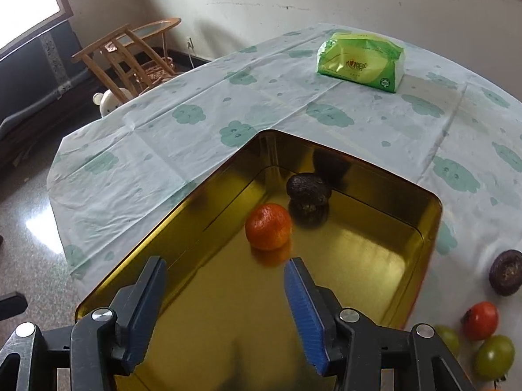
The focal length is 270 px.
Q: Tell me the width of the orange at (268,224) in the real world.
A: 3.6 centimetres.
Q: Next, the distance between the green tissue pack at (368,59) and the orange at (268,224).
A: 31.2 centimetres.
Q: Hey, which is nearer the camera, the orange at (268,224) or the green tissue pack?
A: The orange.
